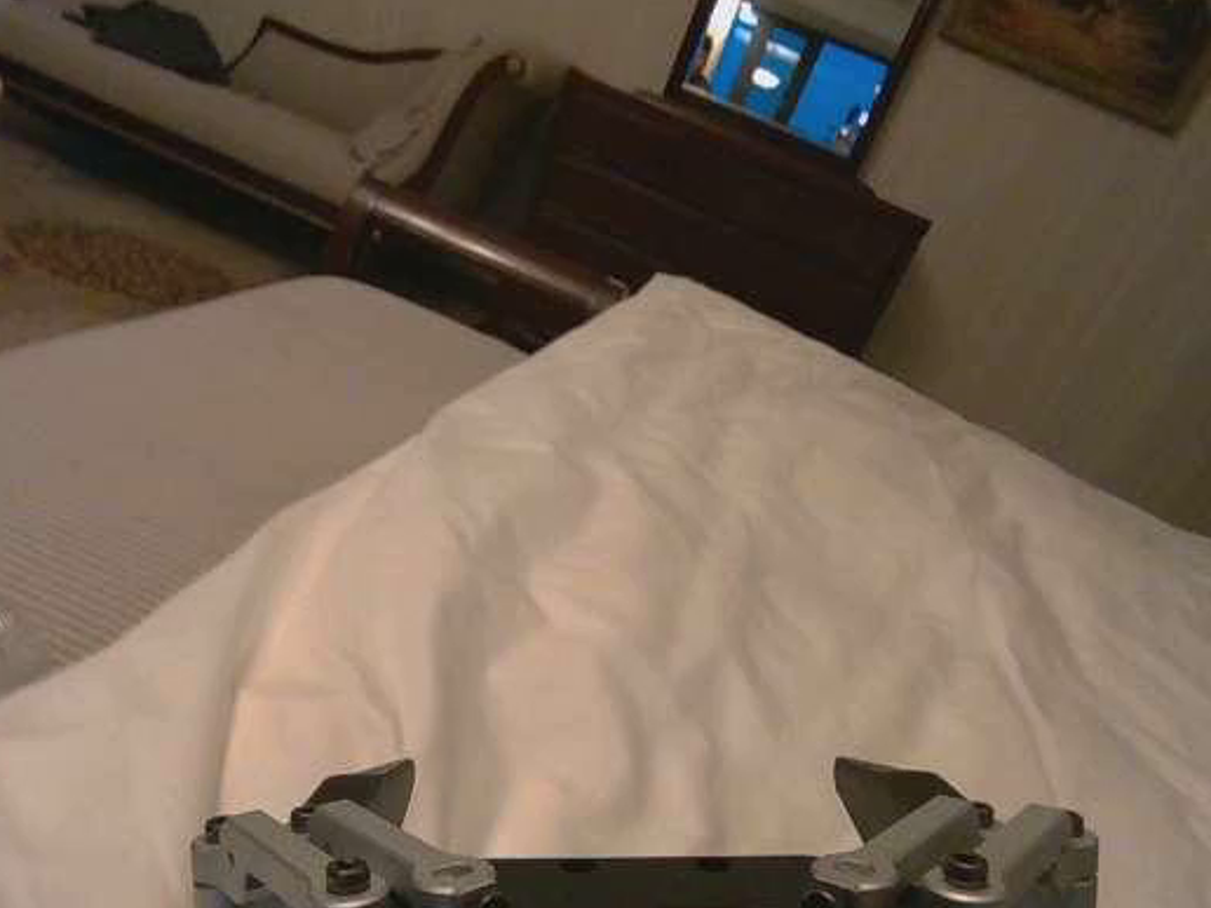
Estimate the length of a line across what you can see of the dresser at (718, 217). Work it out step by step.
Actual size ≈ 109.1 cm
Edges: (550, 155), (898, 283)
Size in pixels = √((898 − 550)² + (283 − 155)²) = 371 px
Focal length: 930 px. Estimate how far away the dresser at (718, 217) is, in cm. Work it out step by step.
Depth = focal length × actual size / size in pixels = 930 × 109.1 / 371 = 273.5 cm
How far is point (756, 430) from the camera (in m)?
0.874
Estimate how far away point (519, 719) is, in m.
0.370
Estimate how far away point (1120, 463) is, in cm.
323.7
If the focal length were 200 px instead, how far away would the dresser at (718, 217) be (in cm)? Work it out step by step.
Depth = focal length × actual size / size in pixels = 200 × 109.1 / 371 = 58.8 cm
